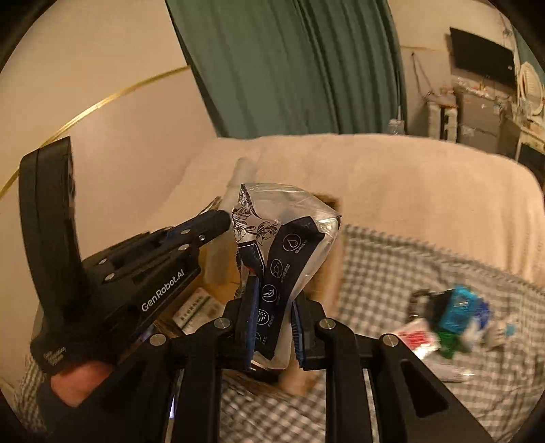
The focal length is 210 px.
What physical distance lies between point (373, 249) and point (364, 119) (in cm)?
204.7

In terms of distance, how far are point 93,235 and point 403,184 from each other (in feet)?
3.249

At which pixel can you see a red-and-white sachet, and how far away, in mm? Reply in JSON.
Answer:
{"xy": [417, 339], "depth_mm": 225}

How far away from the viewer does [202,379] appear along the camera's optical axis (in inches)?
1.83

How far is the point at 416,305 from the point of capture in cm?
26.9

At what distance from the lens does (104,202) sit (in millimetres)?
604

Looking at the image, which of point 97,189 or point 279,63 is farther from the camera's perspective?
point 279,63

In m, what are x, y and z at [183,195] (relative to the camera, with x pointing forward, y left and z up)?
(0.718, 0.323, 0.119)

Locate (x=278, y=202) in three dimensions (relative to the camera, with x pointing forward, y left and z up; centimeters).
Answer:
(11.5, -0.4, 1.4)

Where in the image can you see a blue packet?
[457, 312]

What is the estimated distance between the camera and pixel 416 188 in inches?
14.78

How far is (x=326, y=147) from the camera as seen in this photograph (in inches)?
22.87

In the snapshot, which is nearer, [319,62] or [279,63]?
[279,63]

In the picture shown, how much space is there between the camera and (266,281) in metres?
0.106

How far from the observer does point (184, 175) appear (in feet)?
2.711

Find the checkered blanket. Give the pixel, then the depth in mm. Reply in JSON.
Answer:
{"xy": [391, 259], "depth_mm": 340}

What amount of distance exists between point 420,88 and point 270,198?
218.0cm

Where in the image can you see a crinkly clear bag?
(285, 218)

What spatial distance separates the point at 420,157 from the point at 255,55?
50.29 inches

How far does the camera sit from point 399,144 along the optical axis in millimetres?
471

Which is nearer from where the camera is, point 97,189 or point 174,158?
point 97,189
